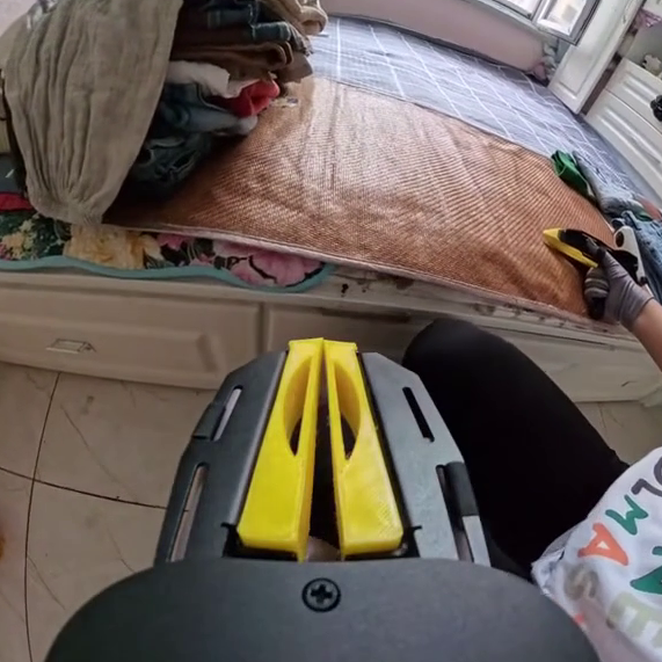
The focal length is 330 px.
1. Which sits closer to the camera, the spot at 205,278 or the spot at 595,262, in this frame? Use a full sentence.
Comparing the spot at 205,278 and the spot at 595,262, the smaller distance from the camera belongs to the spot at 205,278.
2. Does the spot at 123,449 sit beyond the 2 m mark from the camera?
No
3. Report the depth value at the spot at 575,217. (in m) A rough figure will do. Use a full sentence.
The distance between the camera and the spot at 575,217 comes out to 1.25 m.
